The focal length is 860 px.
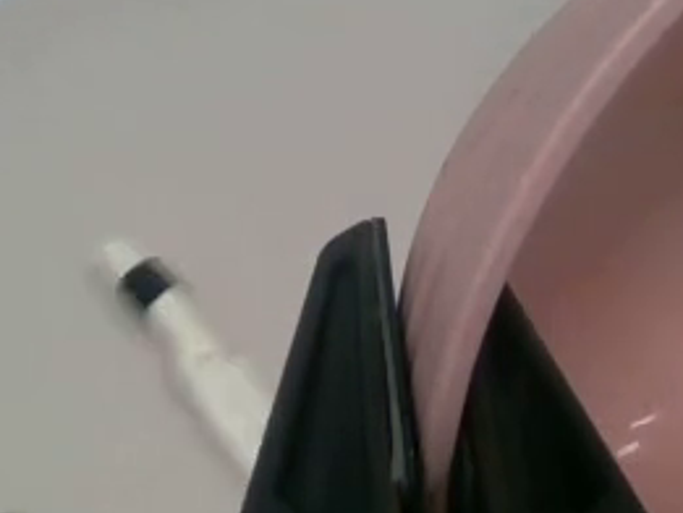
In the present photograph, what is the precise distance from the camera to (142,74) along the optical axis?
502mm

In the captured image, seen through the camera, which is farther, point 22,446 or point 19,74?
point 19,74

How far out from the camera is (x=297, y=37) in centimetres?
51.5

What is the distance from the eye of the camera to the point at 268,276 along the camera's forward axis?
0.389 meters

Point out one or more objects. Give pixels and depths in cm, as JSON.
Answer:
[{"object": "white-tipped utensil", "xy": [194, 352], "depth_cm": 35.0}]

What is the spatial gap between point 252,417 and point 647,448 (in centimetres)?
19.7

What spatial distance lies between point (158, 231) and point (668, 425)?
0.300 meters

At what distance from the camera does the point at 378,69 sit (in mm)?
486

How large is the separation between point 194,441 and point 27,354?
0.091 metres

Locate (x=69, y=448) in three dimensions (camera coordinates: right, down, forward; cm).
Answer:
(-10.8, 7.7, 33.6)

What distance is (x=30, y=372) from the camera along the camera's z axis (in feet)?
1.189

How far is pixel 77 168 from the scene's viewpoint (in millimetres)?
449

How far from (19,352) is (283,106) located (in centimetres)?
19.3

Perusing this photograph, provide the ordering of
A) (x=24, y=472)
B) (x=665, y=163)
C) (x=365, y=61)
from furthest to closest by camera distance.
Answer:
1. (x=365, y=61)
2. (x=24, y=472)
3. (x=665, y=163)

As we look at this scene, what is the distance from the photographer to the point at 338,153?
44.1 centimetres

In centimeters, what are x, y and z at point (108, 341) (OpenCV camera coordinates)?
(-10.1, 3.7, 37.1)

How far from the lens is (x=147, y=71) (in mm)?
501

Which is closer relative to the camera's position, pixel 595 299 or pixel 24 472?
pixel 595 299
